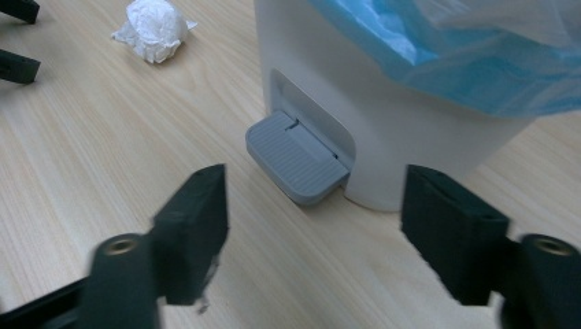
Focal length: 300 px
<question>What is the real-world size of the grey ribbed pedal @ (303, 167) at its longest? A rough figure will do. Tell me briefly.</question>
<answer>I make the grey ribbed pedal @ (303, 167) about 7 cm.</answer>
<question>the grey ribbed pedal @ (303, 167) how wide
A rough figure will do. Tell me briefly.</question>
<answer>4 cm</answer>
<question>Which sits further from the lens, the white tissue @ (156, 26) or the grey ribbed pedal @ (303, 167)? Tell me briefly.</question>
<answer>The white tissue is further away.</answer>
